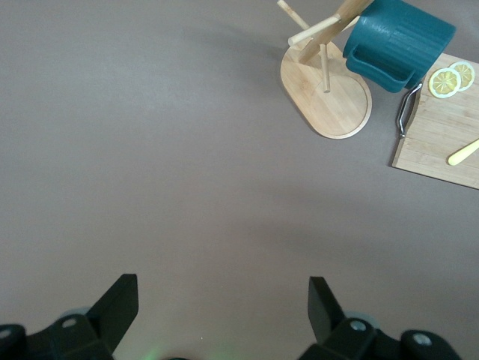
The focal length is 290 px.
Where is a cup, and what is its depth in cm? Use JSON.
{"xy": [397, 40], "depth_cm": 32.3}
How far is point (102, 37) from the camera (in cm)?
56.2
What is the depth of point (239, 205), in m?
0.63
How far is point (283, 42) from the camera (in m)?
0.57
